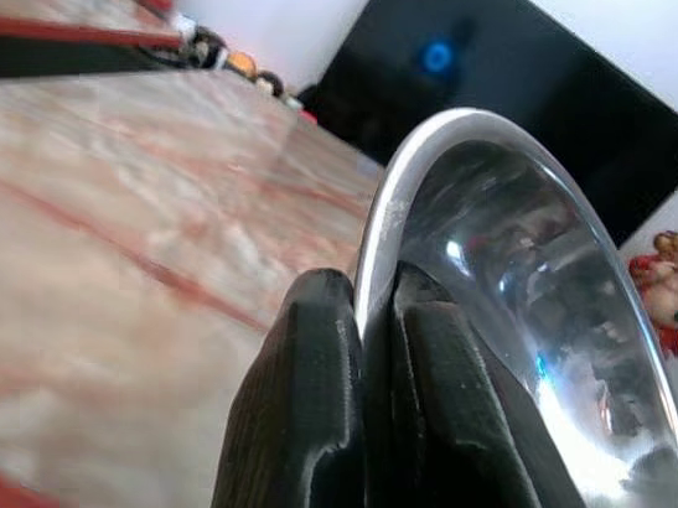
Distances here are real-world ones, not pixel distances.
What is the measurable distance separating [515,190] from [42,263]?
0.206m

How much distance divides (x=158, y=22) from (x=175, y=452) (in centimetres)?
99.0

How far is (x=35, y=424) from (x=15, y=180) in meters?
0.164

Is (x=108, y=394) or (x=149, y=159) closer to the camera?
(x=108, y=394)

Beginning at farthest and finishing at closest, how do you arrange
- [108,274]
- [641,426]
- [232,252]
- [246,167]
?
1. [246,167]
2. [232,252]
3. [108,274]
4. [641,426]

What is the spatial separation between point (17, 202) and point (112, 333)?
99mm

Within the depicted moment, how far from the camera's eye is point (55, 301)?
21.2 cm

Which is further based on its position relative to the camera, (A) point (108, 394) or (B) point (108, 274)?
(B) point (108, 274)

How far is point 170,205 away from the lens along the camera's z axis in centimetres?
35.4

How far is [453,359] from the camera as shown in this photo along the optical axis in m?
0.066

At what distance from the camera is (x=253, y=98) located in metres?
0.897

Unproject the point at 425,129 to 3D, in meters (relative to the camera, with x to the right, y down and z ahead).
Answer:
(0.019, -0.028, 0.113)

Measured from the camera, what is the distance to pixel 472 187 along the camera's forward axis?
0.499 ft

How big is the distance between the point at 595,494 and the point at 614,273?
0.257ft

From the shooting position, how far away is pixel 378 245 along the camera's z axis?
8.7 cm

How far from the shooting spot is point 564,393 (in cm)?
18.9

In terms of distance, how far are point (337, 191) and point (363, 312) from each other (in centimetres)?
62.7

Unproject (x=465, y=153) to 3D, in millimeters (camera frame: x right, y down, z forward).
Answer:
(33, -26, 132)

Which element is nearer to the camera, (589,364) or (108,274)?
(589,364)

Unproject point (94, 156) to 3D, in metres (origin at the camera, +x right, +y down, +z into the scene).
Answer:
(-0.172, -0.068, 0.345)

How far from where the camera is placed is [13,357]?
0.584 ft

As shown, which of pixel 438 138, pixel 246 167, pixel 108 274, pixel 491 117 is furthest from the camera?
pixel 246 167

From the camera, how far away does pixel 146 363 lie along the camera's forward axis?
215mm
